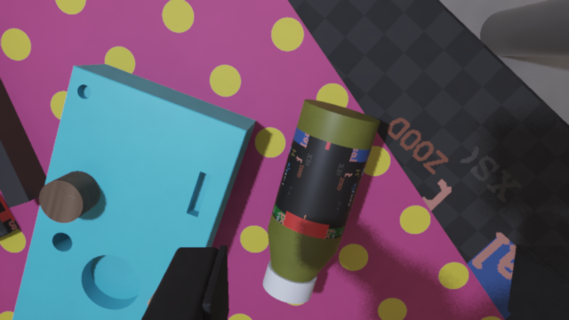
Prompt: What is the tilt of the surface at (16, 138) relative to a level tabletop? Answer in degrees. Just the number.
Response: 90

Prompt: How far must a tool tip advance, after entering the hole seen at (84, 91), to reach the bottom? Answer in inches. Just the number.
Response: 0.2

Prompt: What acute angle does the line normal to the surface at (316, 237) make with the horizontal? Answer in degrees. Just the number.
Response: 76

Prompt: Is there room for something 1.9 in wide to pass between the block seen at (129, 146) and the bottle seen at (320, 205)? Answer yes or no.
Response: no

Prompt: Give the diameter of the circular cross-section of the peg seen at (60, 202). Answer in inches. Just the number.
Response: 0.9

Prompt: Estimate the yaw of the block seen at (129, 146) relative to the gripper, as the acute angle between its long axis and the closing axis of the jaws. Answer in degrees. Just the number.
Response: 70

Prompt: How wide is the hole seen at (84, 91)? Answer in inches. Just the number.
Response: 0.3

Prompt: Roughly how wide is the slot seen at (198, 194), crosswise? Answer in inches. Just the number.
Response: 0.3

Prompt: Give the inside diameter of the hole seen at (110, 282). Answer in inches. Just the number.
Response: 1.4

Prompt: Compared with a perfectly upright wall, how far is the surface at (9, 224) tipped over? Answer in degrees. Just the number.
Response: 1

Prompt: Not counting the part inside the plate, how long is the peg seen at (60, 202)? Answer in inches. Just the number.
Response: 0.7

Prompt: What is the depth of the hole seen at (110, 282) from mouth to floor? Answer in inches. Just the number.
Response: 0.5

